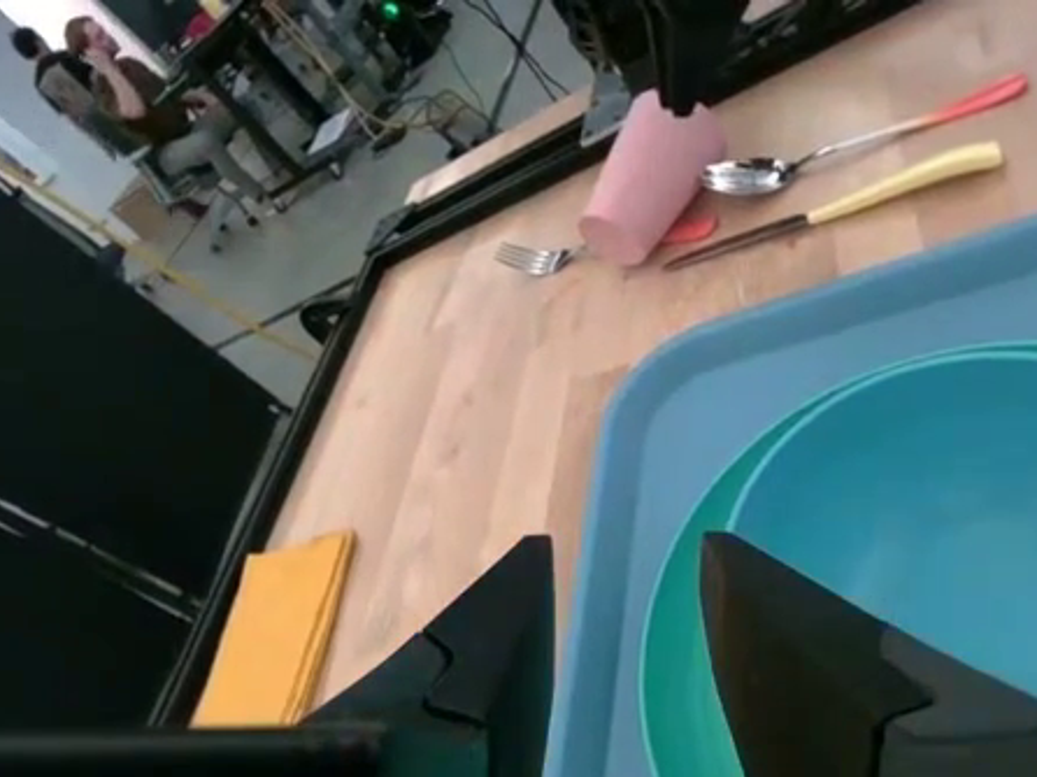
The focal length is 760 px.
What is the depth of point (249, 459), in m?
2.743
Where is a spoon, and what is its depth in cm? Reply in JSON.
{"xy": [759, 175], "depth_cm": 51.4}
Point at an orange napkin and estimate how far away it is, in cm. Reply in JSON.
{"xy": [277, 629], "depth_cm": 53.8}
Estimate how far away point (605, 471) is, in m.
0.416
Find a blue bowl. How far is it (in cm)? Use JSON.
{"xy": [1005, 496], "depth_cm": 27.4}
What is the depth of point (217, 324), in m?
3.905
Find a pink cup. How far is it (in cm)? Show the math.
Position in the image: (666, 150)
Edges: (608, 161), (688, 199)
Span in the image = √((688 - 608)² + (199 - 161)²) = 89 px
Physical span ≈ 6.2 cm
Distance = focal length · physical span / span in the image = 760 · 6.2 / 89 = 52.9 cm
